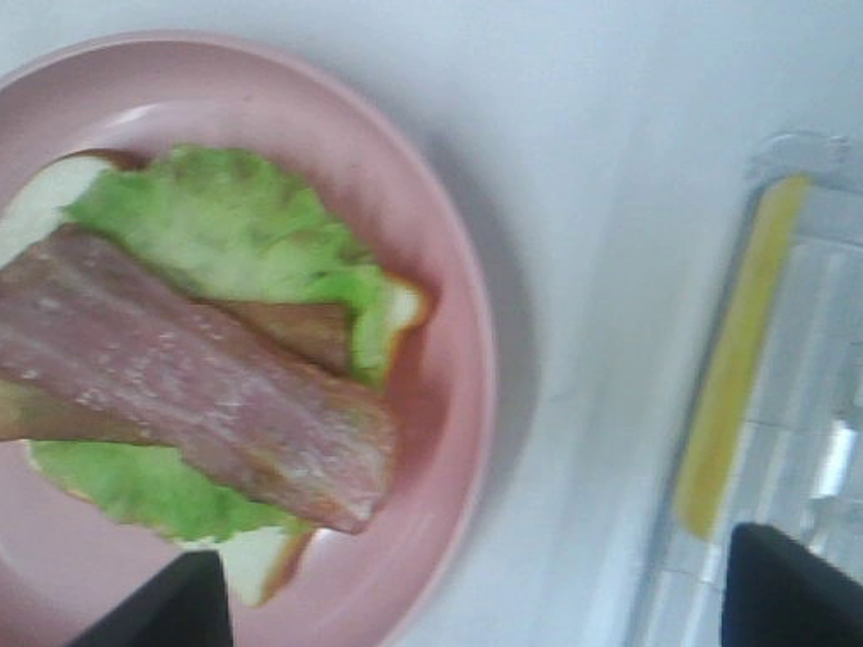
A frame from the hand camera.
Query: Going to the bacon strip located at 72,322 and then back again, does the gripper move leftward first, in the camera's view?
A) yes
B) no
Result: A
Query: If this photo were mirrored side-to-side, on which side of centre would the plate located at 22,562 be: left or right?
A) right
B) left
Result: A
